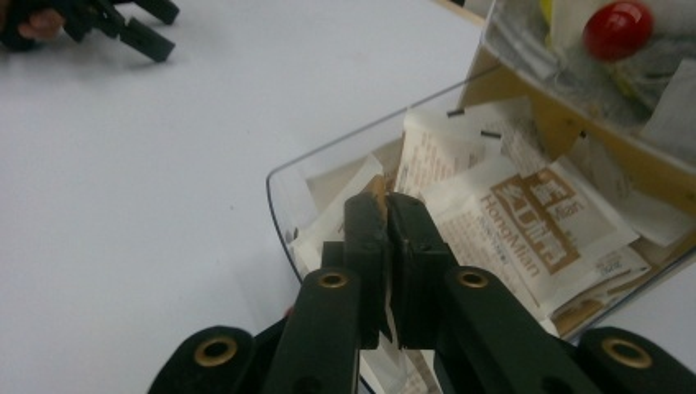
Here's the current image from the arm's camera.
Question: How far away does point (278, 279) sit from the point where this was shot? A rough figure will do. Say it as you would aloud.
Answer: One hundred ninety-three millimetres.

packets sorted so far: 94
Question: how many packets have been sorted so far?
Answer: 94 packets have been sorted so far.

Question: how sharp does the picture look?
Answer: it's a bit soft and grainy, so the fine details aren't very crisp.

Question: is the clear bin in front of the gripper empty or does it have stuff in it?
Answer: it has stuff in it

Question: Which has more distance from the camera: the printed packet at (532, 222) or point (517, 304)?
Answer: The printed packet at (532, 222).

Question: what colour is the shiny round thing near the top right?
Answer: red

